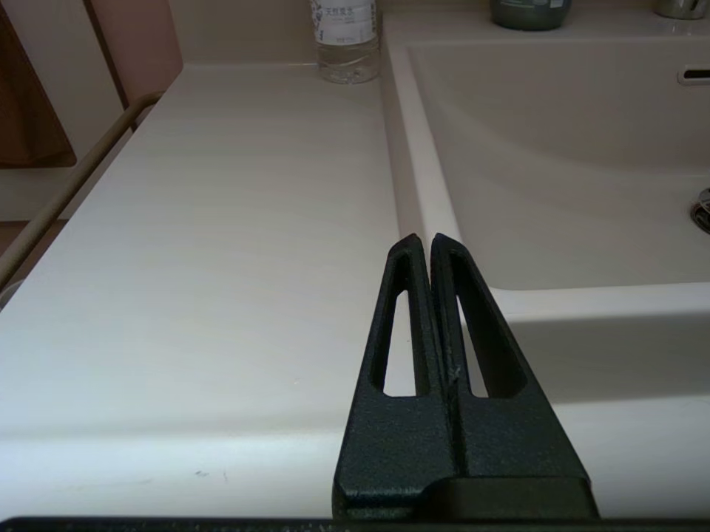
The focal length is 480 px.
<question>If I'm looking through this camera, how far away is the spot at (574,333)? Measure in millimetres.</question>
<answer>158 mm</answer>
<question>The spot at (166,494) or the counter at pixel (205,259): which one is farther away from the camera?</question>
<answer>the counter at pixel (205,259)</answer>
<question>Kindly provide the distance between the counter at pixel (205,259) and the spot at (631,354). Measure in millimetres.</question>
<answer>240 mm</answer>
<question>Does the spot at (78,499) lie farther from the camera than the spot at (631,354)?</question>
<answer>yes</answer>
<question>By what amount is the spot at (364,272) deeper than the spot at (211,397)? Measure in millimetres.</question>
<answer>62 mm</answer>
